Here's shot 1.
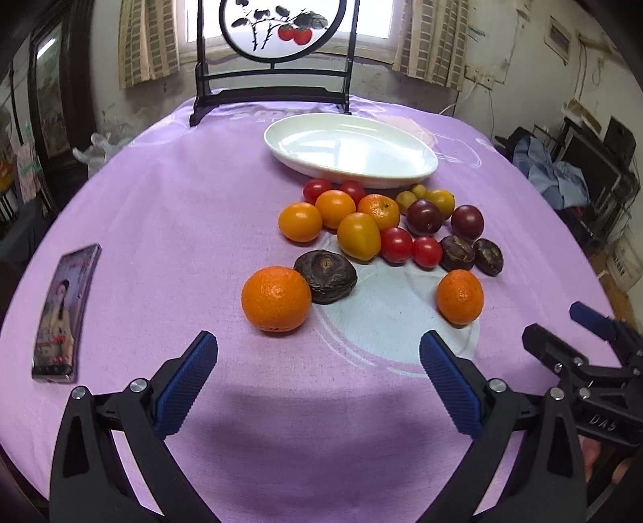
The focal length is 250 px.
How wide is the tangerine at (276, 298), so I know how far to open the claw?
4.4 cm
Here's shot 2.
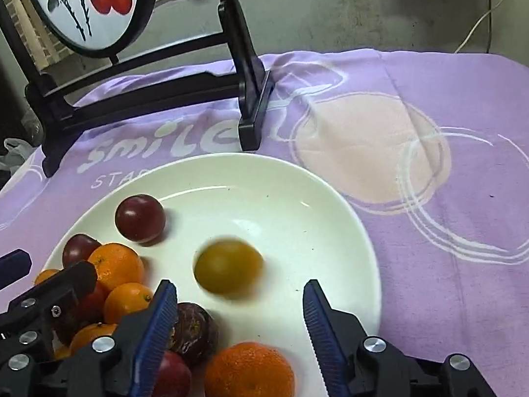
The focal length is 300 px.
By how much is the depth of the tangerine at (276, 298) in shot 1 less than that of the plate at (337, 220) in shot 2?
4.4 cm
